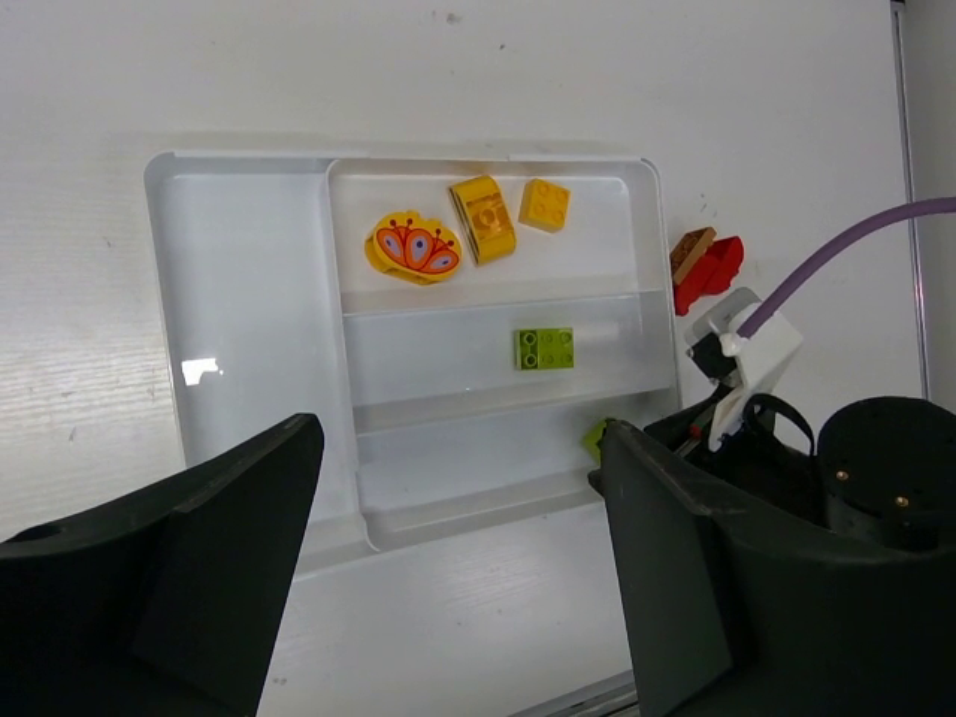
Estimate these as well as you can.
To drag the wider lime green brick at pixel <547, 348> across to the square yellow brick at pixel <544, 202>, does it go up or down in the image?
up

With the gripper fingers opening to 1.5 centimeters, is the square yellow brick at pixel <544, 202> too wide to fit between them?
yes

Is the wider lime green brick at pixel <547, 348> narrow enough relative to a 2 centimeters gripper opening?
no

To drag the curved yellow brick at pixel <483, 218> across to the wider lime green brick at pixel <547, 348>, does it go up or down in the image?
down

